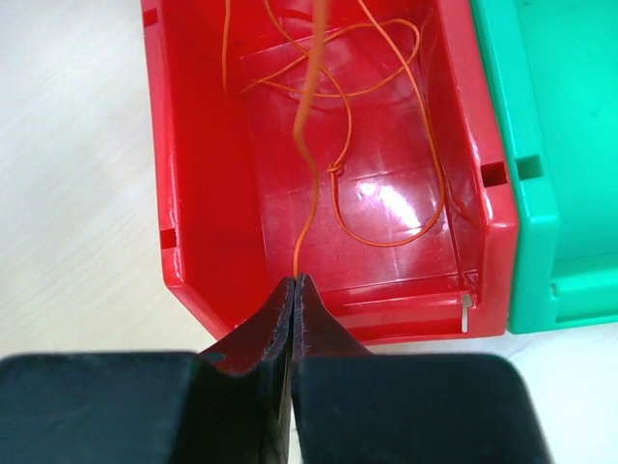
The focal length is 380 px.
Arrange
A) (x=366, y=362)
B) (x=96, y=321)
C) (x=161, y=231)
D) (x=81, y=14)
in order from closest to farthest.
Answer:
1. (x=366, y=362)
2. (x=161, y=231)
3. (x=96, y=321)
4. (x=81, y=14)

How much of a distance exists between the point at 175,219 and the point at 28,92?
0.739ft

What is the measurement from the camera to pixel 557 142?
7.02 inches

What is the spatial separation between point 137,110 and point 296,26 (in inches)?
4.57

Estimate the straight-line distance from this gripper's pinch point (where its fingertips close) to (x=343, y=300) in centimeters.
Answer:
5.5

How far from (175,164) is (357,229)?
97 mm

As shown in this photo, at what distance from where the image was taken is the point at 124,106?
24.9 centimetres

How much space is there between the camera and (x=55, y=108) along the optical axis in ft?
0.868

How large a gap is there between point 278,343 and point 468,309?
89mm

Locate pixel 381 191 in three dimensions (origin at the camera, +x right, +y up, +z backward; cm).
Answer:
(3.7, 2.2, -19.8)

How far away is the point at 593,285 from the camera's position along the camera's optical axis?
0.134m

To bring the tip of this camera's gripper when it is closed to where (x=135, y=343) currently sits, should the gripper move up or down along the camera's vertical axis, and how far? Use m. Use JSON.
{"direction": "down", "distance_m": 0.047}

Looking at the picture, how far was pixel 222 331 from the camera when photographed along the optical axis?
0.529ft

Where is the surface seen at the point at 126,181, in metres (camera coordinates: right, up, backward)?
(-0.119, 0.034, -0.243)

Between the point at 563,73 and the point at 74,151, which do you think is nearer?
the point at 563,73

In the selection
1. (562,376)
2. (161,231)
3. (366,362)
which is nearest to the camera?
(366,362)

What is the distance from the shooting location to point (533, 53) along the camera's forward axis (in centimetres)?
18.4

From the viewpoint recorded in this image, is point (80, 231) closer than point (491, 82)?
No

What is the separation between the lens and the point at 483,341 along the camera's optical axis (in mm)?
183

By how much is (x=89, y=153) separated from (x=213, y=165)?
0.136m

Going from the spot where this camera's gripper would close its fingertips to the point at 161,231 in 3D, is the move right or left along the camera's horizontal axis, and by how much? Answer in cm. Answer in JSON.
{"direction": "left", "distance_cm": 5.0}

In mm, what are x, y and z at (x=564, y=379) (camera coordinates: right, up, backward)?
(116, -66, -172)

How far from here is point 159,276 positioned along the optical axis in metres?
0.231

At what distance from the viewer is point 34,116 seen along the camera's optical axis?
269mm

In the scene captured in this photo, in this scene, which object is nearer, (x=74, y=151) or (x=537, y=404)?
(x=537, y=404)

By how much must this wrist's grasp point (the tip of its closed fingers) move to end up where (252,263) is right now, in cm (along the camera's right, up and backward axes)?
(-2.4, 0.5, -4.5)

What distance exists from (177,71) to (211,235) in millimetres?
68
